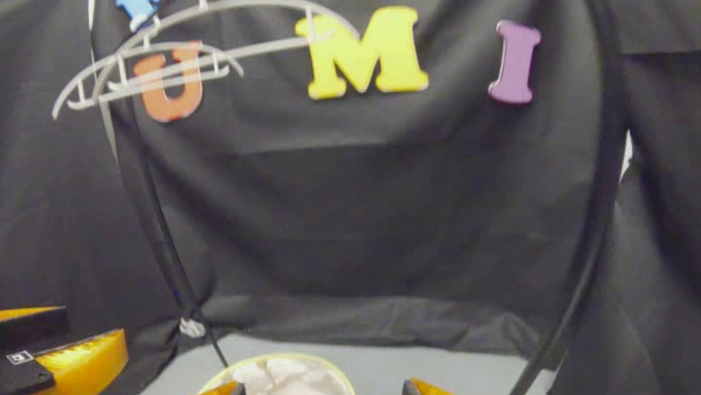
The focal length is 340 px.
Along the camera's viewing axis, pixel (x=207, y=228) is 112 cm out.
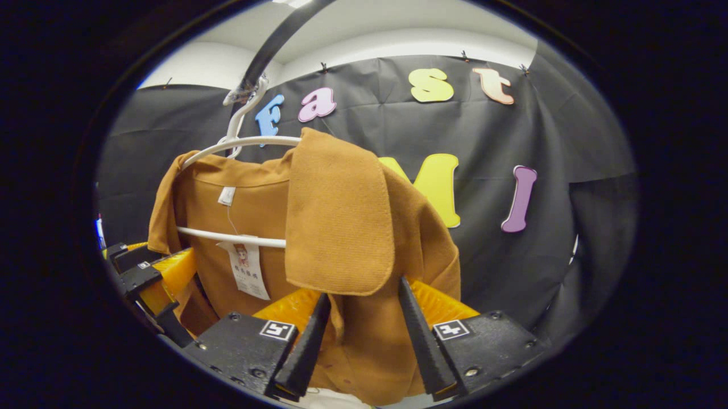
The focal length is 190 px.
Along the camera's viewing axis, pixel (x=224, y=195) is 14 cm out.
